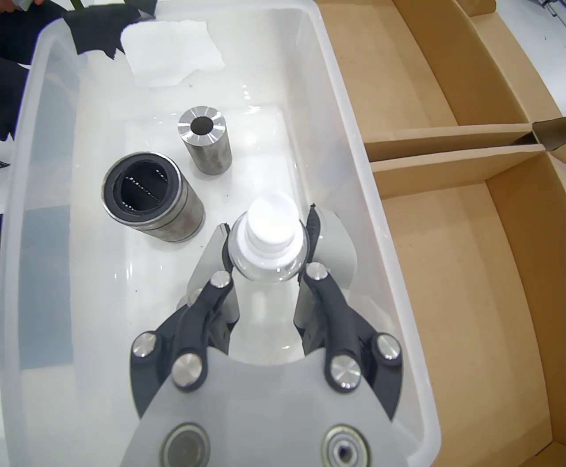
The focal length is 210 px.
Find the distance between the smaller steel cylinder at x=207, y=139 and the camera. That's 16.5 centimeters.
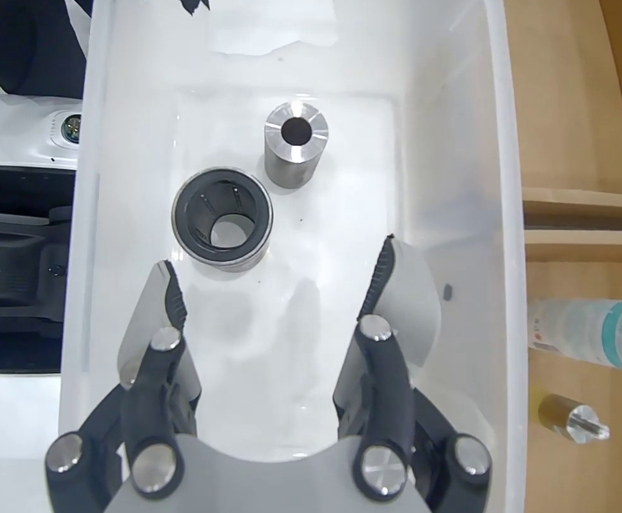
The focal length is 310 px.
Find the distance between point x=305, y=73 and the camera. That's 21.4 centimeters.
